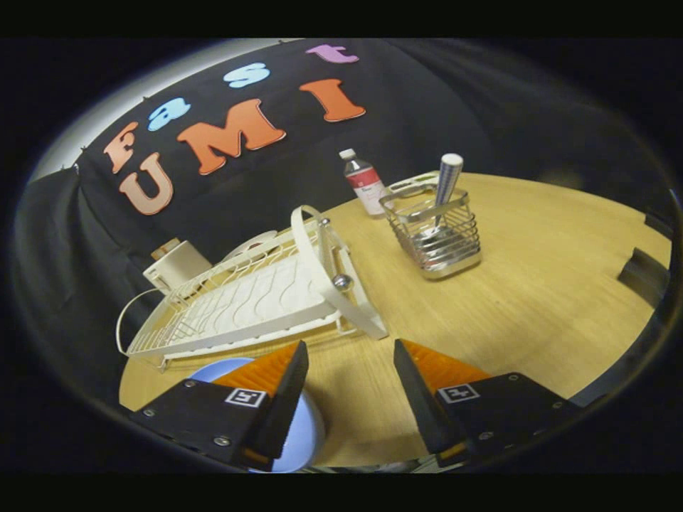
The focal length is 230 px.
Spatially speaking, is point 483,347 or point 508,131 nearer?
point 483,347

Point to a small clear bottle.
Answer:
(362,182)

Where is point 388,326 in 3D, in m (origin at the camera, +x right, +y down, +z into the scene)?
(0.046, 0.079, 0.214)

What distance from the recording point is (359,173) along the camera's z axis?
1.423 feet

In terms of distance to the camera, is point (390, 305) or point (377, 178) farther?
point (377, 178)

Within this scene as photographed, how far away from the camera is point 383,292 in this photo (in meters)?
0.265

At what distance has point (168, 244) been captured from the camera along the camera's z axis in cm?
62.1

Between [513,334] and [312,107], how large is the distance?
0.807 meters

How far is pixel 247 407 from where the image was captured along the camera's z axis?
62mm

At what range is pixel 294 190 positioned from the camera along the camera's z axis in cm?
72.9

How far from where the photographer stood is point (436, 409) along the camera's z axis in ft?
0.203

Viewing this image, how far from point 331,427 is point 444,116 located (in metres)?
0.984

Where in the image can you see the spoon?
[447, 182]

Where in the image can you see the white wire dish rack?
[255, 299]

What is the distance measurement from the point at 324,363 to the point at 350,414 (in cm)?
6.9

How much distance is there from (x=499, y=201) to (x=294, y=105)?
667mm

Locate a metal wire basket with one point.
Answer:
(440, 238)

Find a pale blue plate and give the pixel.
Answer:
[304,434]

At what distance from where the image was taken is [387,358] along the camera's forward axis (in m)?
0.181

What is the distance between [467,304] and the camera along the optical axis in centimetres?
19.5

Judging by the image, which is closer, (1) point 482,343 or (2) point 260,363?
(2) point 260,363

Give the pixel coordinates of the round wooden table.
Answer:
[555,284]

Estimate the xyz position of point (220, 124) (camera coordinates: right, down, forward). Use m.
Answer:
(-0.395, -0.505, 0.577)
